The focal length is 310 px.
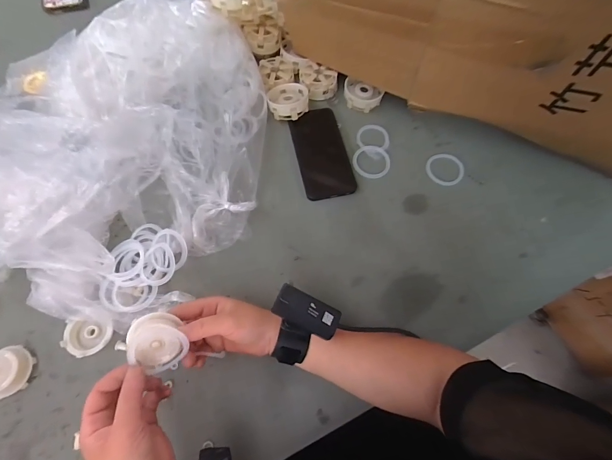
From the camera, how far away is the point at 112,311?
37.8cm

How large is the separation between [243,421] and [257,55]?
1.905 feet

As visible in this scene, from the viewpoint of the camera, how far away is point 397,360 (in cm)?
33.0

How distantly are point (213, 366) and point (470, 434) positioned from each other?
275 mm

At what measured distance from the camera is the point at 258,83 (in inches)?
19.88

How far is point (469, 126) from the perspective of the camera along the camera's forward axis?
50.6cm

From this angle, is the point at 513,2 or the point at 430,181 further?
the point at 430,181

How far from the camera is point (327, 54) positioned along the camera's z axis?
0.51 meters

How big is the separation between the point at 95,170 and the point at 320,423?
0.37 metres

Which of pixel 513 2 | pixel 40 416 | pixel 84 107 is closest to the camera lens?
pixel 513 2

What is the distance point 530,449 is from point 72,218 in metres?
0.49

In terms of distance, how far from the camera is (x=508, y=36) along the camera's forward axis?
1.135 ft

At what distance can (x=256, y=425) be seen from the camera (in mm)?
356

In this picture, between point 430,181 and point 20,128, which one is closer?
point 20,128

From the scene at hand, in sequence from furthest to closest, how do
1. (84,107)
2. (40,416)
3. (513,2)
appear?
(84,107) > (40,416) > (513,2)

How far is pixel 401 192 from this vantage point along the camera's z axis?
1.548 ft

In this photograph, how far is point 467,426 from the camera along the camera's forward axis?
0.887 feet

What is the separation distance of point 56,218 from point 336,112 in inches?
16.76

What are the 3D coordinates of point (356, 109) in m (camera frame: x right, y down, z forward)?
(0.087, -0.207, 0.533)

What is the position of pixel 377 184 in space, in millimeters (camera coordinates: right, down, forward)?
(107, -68, 469)

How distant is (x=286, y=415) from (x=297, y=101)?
1.445 ft

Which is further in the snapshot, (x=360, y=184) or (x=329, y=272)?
(x=360, y=184)

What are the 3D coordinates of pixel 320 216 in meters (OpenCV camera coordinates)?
(0.022, -0.019, 0.457)
